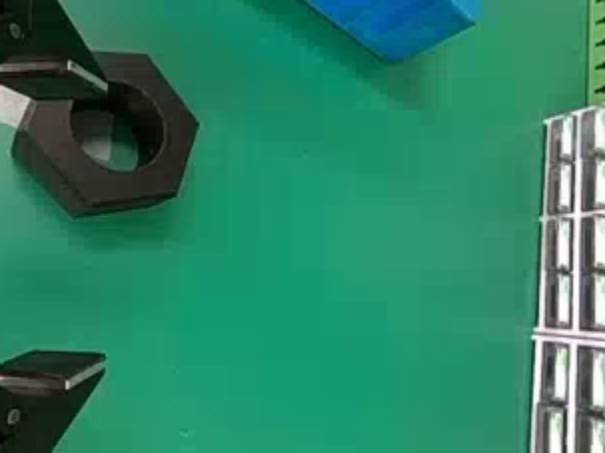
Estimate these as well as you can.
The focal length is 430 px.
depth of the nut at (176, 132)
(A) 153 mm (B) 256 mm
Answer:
B
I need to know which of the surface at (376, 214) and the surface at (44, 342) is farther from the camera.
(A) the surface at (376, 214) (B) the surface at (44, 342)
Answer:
A
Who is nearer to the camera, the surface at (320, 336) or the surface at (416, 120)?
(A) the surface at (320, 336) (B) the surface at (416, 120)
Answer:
A
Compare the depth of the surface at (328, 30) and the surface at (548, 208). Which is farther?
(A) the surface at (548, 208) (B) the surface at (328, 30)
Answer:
A
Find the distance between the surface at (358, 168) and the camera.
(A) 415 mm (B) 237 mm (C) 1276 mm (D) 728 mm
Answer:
A
